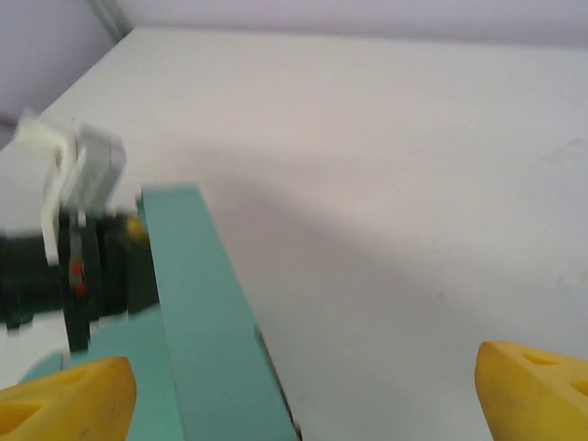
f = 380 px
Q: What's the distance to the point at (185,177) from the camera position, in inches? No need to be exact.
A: 17 inches.
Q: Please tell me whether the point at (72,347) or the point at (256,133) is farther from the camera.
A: The point at (256,133).
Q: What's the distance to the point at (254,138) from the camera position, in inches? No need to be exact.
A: 18 inches.
